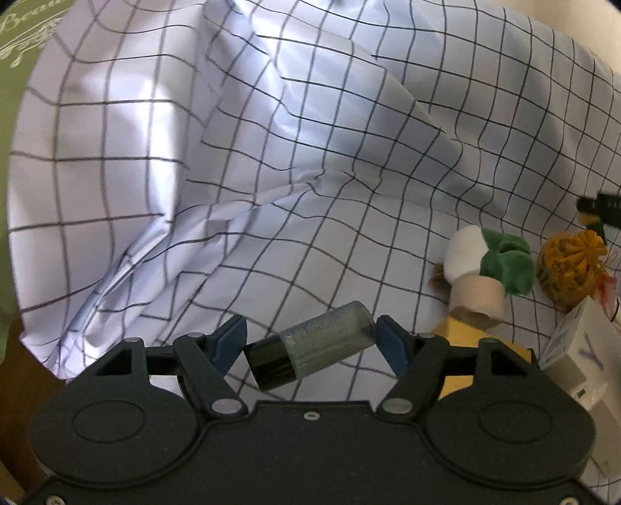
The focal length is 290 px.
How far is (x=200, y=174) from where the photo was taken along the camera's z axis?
0.235 meters

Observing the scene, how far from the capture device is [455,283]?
0.676 ft

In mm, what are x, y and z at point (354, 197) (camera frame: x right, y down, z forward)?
(42, -58, 294)

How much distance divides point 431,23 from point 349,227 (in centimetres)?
22.1

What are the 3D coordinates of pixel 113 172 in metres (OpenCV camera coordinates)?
(-0.125, -0.051, 0.144)

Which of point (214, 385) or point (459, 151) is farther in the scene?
point (459, 151)

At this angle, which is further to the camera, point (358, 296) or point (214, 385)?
point (358, 296)

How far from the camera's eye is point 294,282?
214mm

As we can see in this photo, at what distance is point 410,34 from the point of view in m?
0.210

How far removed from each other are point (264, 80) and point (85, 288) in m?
0.248

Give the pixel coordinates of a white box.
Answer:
(578, 357)

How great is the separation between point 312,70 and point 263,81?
5.6cm

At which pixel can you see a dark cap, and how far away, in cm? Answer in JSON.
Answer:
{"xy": [271, 362], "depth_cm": 12.7}

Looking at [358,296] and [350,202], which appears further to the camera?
[350,202]

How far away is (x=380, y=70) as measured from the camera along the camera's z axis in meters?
0.225

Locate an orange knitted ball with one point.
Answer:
(569, 264)

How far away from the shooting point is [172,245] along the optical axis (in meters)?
0.187

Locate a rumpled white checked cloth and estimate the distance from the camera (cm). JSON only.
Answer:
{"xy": [241, 163], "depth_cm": 25.8}

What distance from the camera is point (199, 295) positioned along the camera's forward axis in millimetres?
203

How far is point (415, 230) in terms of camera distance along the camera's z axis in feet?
0.907

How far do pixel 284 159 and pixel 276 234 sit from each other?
0.301ft
